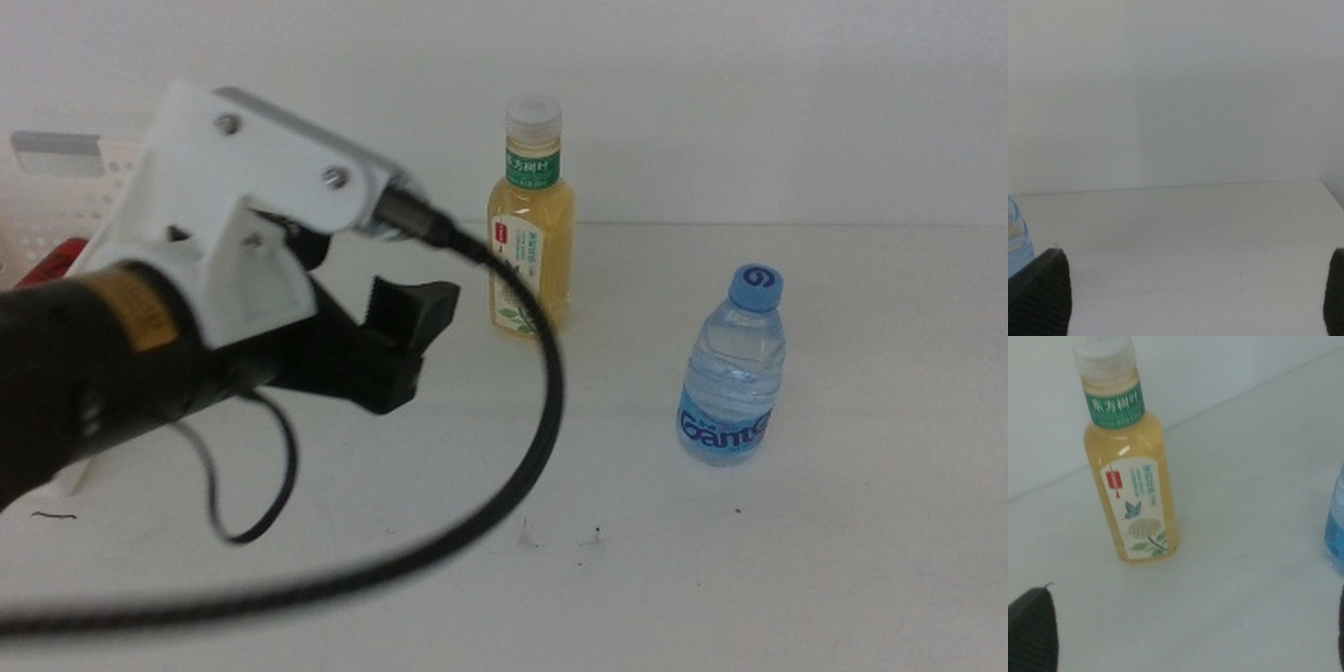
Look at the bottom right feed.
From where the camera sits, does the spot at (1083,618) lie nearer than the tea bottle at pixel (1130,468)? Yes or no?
No.
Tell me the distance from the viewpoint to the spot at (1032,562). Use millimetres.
455
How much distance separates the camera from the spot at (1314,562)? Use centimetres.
41.5
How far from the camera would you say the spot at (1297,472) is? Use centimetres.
50.0
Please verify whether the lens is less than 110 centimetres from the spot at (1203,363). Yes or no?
Yes.
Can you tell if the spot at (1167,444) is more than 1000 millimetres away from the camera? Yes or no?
No.
